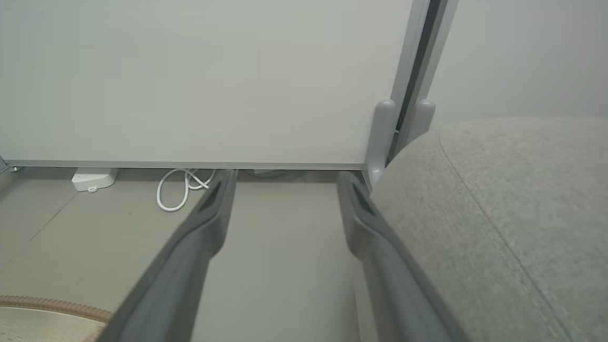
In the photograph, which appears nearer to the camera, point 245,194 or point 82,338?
point 82,338

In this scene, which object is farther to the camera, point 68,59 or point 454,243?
point 68,59

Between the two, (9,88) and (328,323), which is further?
(9,88)

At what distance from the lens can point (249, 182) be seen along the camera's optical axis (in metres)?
0.683

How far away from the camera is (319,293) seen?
1.518ft

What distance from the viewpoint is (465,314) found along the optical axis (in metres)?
0.144

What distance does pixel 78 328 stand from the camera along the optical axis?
283 millimetres

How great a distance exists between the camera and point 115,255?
0.493m

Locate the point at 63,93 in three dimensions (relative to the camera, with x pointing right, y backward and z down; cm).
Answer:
(-50.1, -48.9, -16.2)

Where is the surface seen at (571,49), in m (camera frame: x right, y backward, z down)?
(0.497, -0.470, -0.225)

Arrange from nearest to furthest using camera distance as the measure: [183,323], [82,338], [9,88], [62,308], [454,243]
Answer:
[183,323] → [454,243] → [62,308] → [82,338] → [9,88]

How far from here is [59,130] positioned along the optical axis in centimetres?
54.3

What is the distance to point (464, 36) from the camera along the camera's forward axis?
45.6 cm

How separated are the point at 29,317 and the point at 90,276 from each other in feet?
0.640

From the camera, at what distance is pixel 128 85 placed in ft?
1.600

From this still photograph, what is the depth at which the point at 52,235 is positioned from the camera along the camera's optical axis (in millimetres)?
519

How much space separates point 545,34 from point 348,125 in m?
0.383

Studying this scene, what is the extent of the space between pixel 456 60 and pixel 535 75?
169 mm

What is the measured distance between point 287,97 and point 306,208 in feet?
0.864

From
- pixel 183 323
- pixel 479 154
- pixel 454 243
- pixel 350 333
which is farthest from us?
pixel 350 333

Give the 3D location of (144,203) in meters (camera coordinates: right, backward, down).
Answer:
(-0.390, -0.606, 0.081)

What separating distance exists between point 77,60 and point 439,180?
24.87 inches

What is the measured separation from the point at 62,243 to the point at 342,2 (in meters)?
0.728
